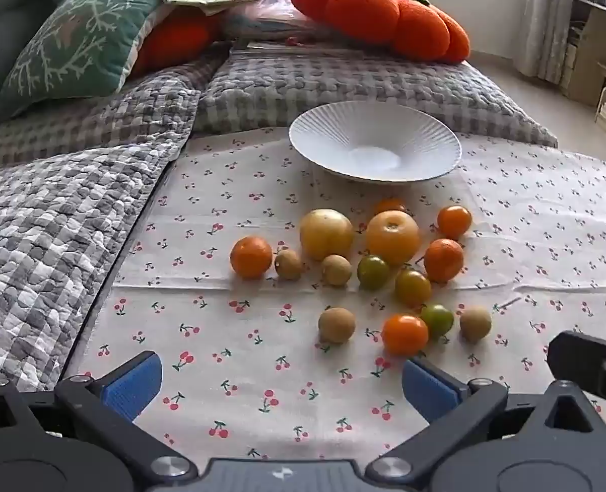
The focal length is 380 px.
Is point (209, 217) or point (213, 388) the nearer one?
point (213, 388)

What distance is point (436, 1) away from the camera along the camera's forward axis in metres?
1.946

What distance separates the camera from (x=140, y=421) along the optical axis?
0.759 ft

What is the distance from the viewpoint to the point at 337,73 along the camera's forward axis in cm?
54.9

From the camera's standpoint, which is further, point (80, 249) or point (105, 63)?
point (105, 63)

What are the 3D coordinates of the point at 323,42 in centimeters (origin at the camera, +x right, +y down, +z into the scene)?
(4.5, -40.5, 66.8)

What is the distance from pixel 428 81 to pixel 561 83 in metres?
2.202

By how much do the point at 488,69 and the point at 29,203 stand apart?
256.7cm

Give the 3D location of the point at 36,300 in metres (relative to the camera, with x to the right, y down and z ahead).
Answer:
(-0.226, 0.043, 0.259)

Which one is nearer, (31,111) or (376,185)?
(376,185)

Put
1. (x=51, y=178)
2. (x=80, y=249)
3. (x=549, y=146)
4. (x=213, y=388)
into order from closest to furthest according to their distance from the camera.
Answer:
(x=213, y=388) → (x=80, y=249) → (x=51, y=178) → (x=549, y=146)

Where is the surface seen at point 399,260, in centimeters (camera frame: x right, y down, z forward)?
(8.6, 1.2, 32.5)

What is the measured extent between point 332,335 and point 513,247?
0.229 meters

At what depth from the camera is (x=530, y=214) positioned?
1.330 ft

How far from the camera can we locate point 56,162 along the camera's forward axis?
40.0cm

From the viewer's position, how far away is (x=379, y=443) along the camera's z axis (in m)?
0.223

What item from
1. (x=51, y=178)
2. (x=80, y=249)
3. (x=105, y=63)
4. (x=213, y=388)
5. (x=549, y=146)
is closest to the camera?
(x=213, y=388)

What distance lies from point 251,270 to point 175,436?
154 mm

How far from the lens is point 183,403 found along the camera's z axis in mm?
246

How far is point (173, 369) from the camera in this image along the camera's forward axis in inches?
10.48

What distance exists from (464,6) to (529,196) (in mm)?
2247

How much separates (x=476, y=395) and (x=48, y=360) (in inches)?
11.77

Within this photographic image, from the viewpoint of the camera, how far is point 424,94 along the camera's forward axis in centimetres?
52.7
